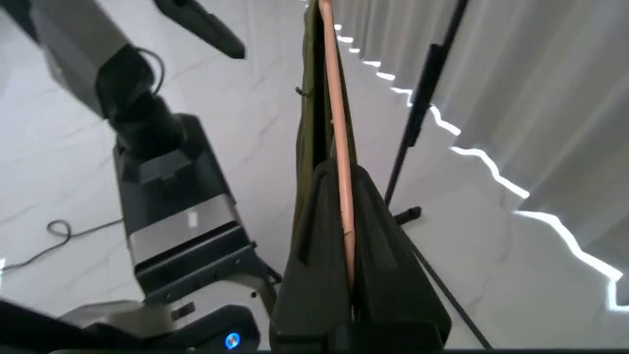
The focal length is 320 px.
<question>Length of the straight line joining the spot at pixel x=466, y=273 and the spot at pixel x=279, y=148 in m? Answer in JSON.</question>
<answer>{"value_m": 0.945}</answer>
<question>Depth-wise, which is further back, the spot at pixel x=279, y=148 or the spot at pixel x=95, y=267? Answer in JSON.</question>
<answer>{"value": "spot at pixel x=279, y=148"}</answer>
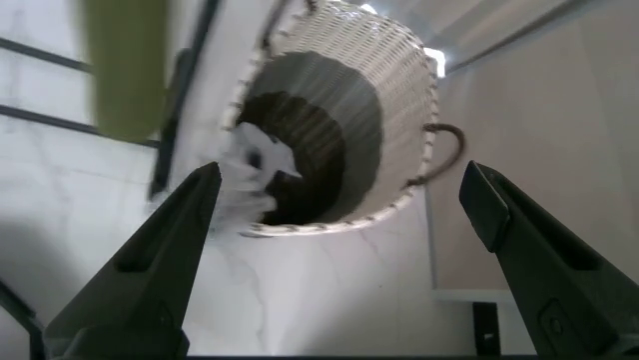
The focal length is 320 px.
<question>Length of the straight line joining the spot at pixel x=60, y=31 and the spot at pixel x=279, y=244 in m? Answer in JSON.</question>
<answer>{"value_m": 0.716}</answer>
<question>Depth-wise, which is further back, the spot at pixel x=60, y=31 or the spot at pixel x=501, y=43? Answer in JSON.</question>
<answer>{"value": "spot at pixel x=501, y=43"}</answer>
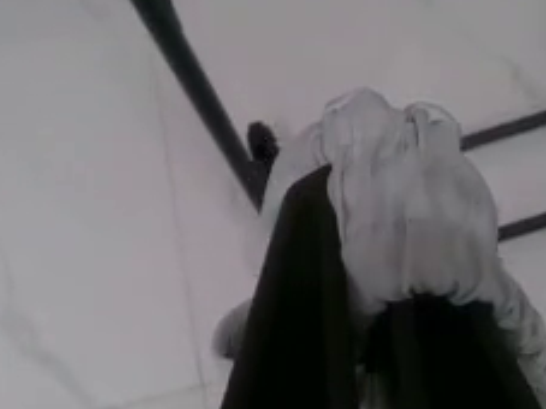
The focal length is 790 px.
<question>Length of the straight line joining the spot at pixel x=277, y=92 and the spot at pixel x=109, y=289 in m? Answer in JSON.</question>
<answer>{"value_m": 0.381}</answer>
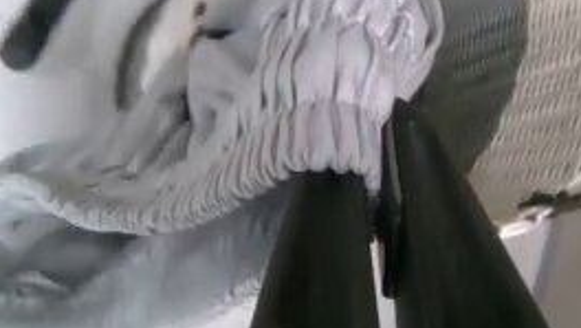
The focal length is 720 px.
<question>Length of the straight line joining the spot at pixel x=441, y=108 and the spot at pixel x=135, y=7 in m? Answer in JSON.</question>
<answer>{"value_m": 0.386}</answer>
